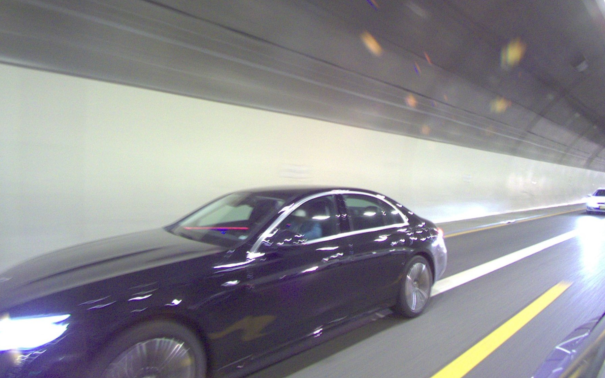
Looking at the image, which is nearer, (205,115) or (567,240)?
(205,115)

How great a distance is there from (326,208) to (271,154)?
452cm

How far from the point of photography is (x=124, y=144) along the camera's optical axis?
19.1 feet

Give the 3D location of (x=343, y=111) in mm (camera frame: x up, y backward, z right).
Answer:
(1997, -8940, 1101)

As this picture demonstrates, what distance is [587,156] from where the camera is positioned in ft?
92.9

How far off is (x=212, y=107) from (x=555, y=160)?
999 inches

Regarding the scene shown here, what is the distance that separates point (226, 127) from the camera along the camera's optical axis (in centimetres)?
697

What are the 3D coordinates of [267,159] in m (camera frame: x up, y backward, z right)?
(0.67, -7.82, -0.83)

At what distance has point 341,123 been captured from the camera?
9.04 meters

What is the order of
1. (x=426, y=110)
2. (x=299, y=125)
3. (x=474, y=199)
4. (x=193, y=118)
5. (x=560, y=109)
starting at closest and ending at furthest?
(x=193, y=118) → (x=299, y=125) → (x=426, y=110) → (x=474, y=199) → (x=560, y=109)

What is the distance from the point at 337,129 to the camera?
356 inches

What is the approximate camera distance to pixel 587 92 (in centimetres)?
1752

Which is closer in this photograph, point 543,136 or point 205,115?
point 205,115

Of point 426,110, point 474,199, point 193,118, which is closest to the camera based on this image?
point 193,118

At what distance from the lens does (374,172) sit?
10.5 m

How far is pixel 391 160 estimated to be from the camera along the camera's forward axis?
1099cm

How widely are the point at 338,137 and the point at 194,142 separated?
4.10 meters

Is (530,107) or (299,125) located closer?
(299,125)

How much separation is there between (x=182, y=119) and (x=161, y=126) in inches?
16.8

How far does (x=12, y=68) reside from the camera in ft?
15.2

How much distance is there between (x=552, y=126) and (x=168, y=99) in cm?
2128

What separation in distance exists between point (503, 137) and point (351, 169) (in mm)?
10459

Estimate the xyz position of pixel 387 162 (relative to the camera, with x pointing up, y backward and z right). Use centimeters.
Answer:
(83, -1087, 276)
